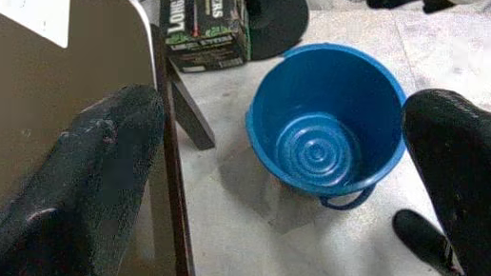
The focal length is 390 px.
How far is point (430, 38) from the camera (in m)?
0.956
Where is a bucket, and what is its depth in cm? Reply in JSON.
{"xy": [324, 116], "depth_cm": 86.7}
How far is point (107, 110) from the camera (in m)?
0.076
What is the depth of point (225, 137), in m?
0.883
